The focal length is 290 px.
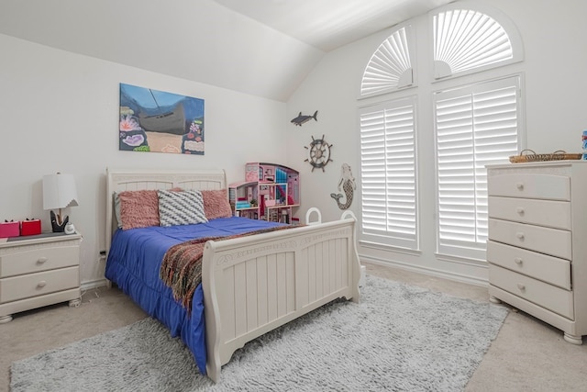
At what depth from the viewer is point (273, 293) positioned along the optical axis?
1.94 m

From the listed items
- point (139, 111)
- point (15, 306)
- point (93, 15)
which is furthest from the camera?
point (139, 111)

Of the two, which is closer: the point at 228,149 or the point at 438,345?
the point at 438,345

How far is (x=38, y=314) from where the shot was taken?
2.40 meters

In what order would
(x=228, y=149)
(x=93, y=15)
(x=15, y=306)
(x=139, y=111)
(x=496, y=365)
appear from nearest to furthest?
(x=496, y=365) < (x=15, y=306) < (x=93, y=15) < (x=139, y=111) < (x=228, y=149)

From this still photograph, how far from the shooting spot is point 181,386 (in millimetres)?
1547

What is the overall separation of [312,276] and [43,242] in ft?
7.30

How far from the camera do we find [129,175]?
10.3ft

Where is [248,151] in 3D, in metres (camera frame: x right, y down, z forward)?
(-0.68, -0.66, 4.37)

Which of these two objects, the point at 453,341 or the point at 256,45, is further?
the point at 256,45

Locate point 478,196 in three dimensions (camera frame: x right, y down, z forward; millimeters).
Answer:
(1844, 9, 2906)

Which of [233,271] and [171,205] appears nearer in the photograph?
[233,271]

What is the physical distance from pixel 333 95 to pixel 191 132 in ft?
6.69

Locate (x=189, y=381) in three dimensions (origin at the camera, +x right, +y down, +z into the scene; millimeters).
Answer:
(-564, 1004, 1579)

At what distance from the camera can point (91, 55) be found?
297 centimetres

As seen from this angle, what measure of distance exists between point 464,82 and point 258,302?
294cm

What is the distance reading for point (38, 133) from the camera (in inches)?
107

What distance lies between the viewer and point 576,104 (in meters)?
2.41

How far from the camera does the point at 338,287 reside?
2451 mm

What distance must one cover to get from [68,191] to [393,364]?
2963 mm

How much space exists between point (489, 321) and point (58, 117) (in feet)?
13.6

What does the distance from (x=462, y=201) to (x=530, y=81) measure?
122 cm

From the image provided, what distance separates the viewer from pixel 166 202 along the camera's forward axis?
3.06 metres
